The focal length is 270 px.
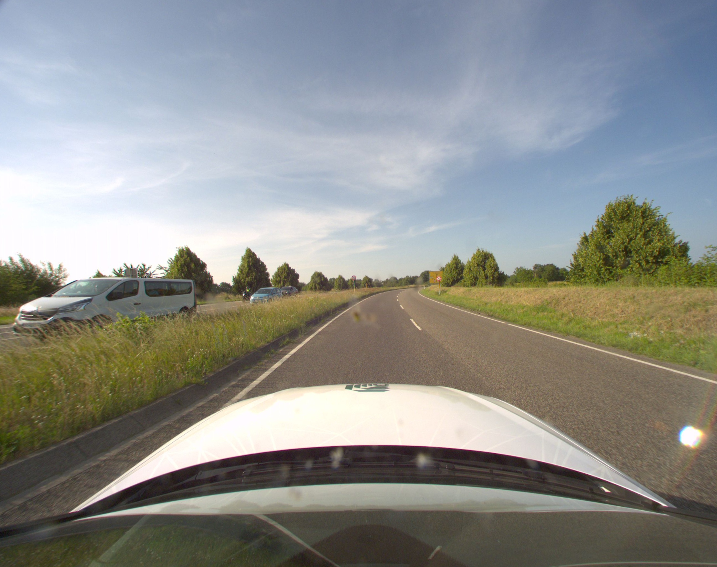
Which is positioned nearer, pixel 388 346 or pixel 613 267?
pixel 388 346

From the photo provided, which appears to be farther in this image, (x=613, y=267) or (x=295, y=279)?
(x=295, y=279)

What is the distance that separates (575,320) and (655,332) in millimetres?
2695

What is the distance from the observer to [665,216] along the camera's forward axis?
15.0 meters

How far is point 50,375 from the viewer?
10.6 feet

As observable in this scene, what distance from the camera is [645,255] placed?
14743 millimetres

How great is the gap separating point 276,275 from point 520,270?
66.2 metres

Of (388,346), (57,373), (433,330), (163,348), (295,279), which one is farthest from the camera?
(295,279)

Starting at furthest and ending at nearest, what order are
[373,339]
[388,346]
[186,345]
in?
[373,339]
[388,346]
[186,345]

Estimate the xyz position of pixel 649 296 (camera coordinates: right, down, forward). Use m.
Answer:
(9.10, 0.47, 8.54)

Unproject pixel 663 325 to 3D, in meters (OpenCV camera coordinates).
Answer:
(8.03, 1.16, 7.19)

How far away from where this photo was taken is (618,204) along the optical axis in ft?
53.1

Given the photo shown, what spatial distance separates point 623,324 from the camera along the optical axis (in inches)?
318

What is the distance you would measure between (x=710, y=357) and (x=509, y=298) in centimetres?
1150

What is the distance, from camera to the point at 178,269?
35.6m

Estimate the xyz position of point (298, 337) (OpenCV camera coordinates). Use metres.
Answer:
(-1.96, 1.68, 8.16)

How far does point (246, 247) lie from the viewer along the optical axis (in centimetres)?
5272

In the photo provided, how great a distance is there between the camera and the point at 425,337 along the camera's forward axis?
795 centimetres

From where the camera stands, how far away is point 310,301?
1515cm

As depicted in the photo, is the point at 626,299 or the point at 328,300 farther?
the point at 328,300

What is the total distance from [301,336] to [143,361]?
14.2 feet

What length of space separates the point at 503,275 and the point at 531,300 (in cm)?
1883

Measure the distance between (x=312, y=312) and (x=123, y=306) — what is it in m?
6.75
